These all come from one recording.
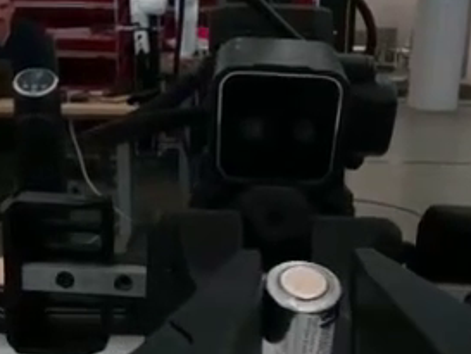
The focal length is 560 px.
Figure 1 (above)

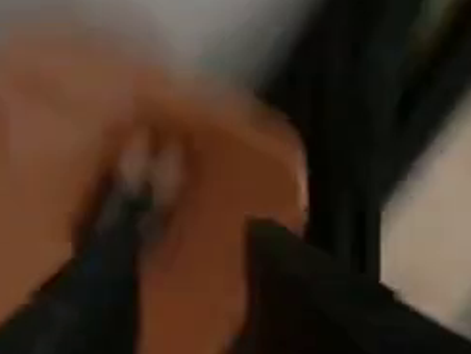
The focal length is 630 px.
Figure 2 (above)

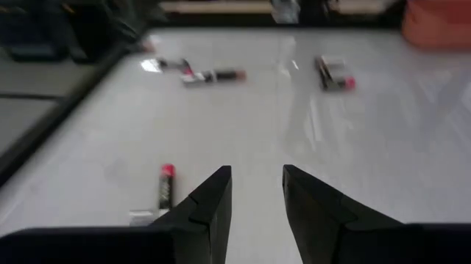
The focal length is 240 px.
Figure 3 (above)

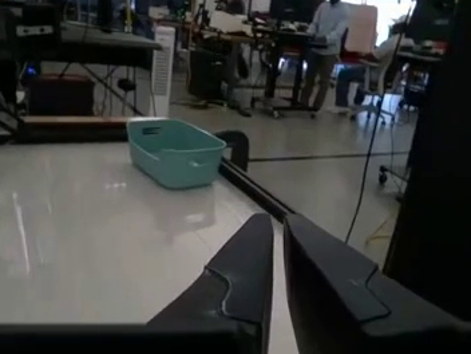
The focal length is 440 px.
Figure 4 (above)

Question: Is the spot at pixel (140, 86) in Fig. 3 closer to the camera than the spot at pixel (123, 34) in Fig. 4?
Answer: yep

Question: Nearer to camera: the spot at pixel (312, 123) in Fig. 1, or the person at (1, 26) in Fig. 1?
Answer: the spot at pixel (312, 123) in Fig. 1

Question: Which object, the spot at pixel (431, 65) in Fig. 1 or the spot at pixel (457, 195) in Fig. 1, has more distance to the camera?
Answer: the spot at pixel (431, 65) in Fig. 1

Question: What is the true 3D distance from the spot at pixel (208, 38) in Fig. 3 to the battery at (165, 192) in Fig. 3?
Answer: around 0.37 meters

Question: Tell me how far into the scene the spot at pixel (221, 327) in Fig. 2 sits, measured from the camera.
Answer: around 0.21 meters

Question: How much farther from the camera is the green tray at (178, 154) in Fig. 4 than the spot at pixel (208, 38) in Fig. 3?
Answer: 0.08 meters

